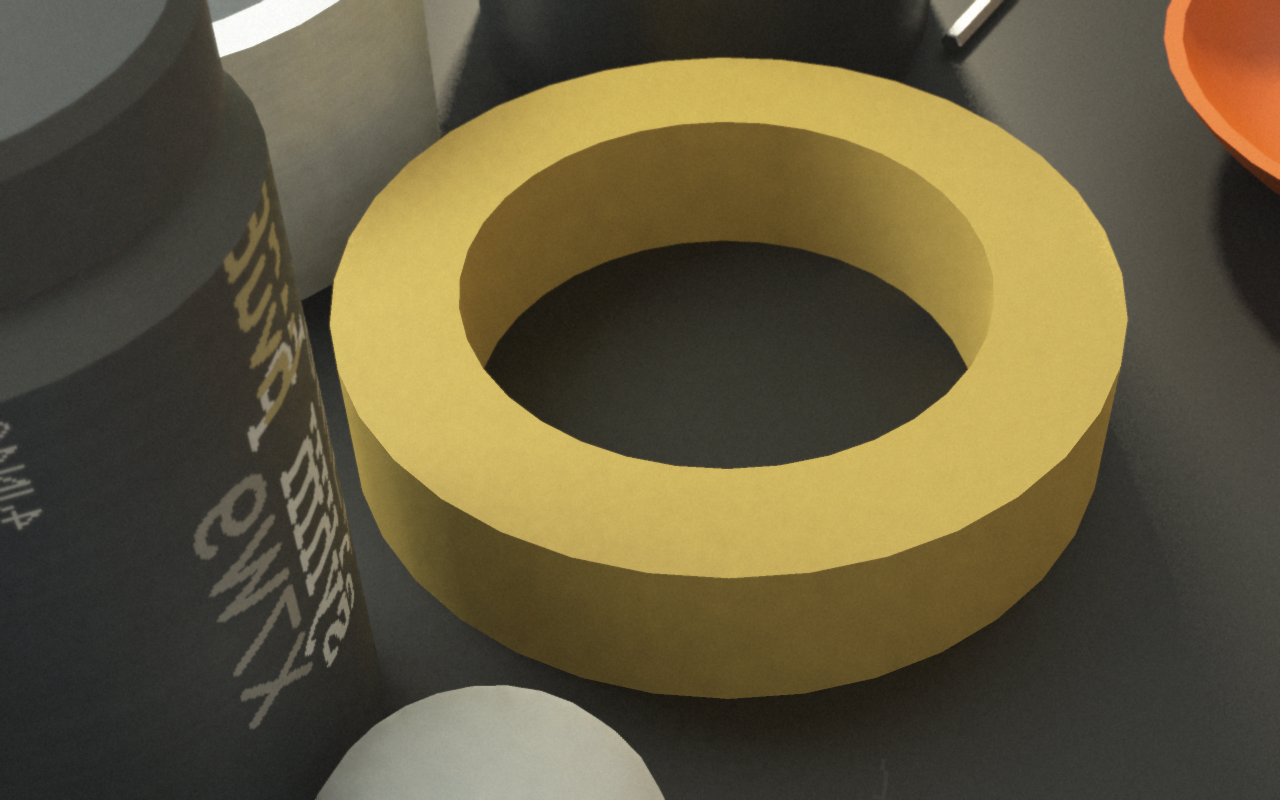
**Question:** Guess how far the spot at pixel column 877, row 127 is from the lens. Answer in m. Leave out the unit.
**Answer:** 0.279

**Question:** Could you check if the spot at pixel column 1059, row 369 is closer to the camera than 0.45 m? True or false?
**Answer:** true

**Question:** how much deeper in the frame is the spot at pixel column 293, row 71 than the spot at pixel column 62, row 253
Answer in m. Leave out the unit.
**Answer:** 0.122

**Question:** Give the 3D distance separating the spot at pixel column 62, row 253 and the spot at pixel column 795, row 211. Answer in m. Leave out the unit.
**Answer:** 0.166

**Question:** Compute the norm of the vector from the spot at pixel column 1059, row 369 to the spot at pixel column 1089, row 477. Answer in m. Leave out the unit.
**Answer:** 0.017

